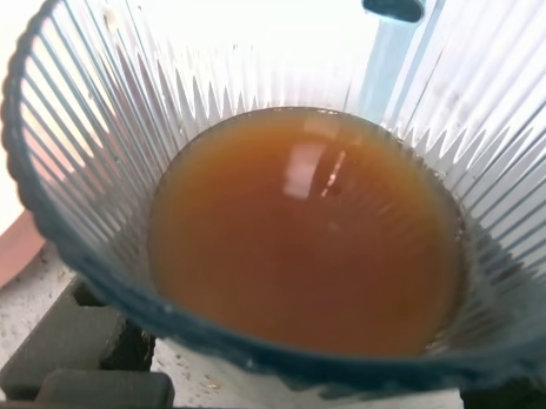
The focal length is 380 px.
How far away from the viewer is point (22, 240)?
15.0 cm

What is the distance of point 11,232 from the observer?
0.138 metres

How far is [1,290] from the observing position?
188 mm

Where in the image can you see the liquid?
(304,227)

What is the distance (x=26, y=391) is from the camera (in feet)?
0.206
